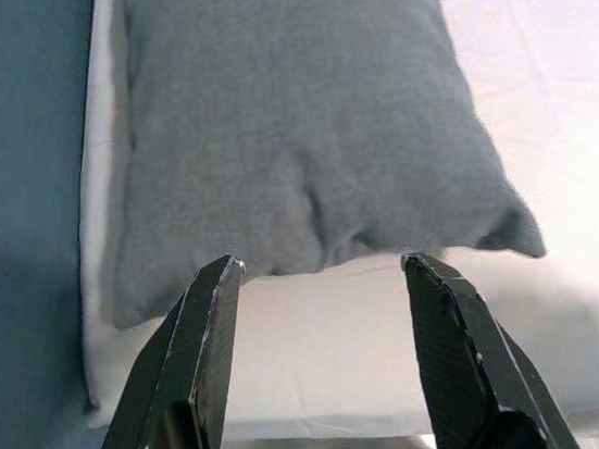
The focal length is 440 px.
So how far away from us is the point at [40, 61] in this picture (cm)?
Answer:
About 35.1 centimetres.
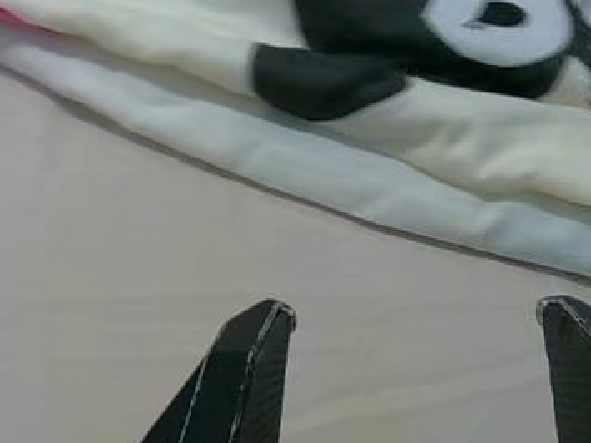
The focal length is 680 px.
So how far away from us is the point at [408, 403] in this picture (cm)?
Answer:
About 23.5 centimetres.
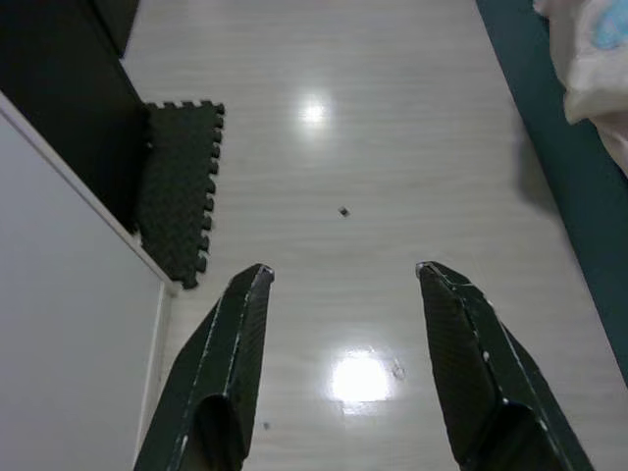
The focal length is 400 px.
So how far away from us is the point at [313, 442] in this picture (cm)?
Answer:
About 69.2 centimetres.
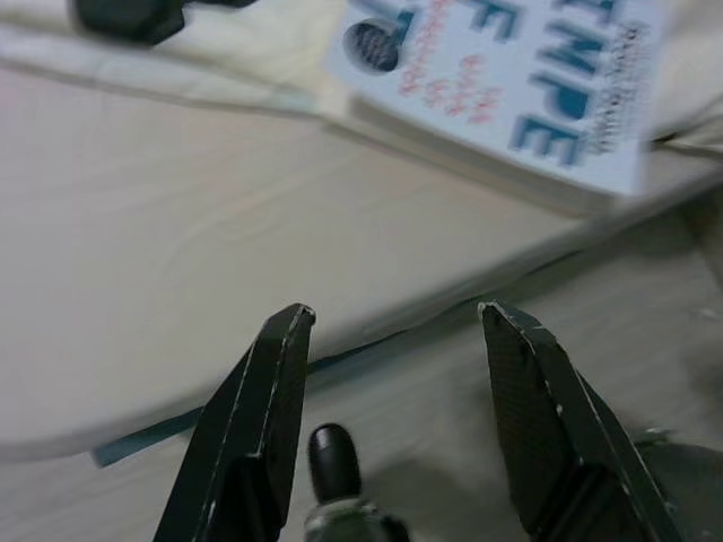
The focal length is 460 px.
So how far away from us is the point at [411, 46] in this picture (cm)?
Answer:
About 27.0 centimetres.
